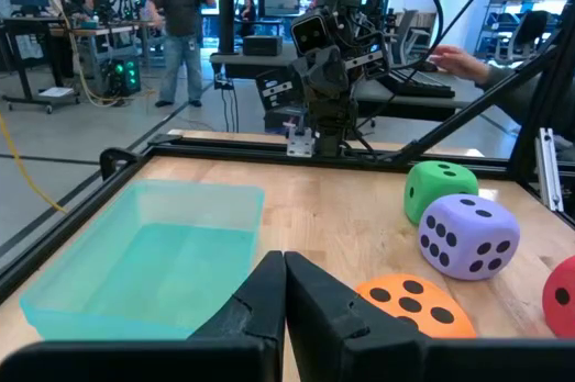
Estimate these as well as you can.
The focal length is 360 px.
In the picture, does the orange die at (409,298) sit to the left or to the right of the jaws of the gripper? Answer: Right.
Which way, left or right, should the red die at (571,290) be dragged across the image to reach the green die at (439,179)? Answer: Left.
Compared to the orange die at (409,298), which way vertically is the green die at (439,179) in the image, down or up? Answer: Up.
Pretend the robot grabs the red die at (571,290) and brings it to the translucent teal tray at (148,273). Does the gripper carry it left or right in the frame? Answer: Left.
